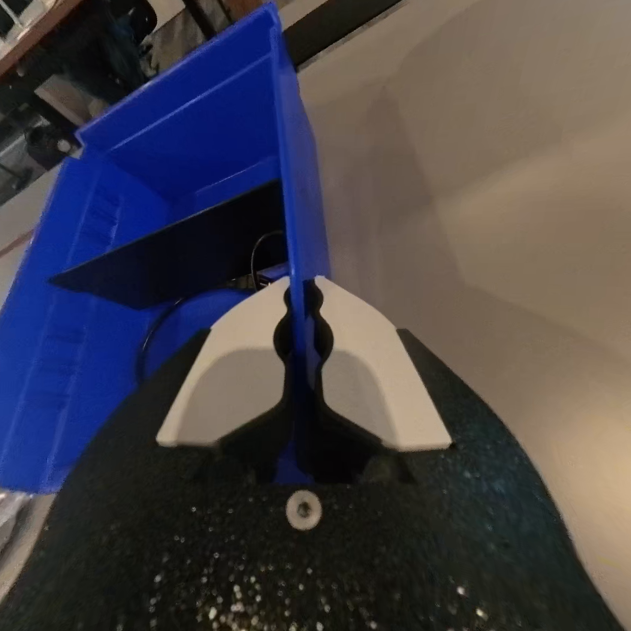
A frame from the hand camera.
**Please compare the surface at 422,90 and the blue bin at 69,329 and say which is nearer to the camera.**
The blue bin at 69,329 is in front.

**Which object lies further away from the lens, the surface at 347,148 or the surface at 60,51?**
That would be the surface at 60,51.

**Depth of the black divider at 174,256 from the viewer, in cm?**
It's roughly 20.9 centimetres from the lens.

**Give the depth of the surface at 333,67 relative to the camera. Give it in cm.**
Close to 32.2 centimetres.

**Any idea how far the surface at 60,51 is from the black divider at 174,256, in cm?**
roughly 178.6 centimetres

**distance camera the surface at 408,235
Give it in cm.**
Maybe 22.1 centimetres.

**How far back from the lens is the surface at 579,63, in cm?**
Close to 21.5 centimetres.

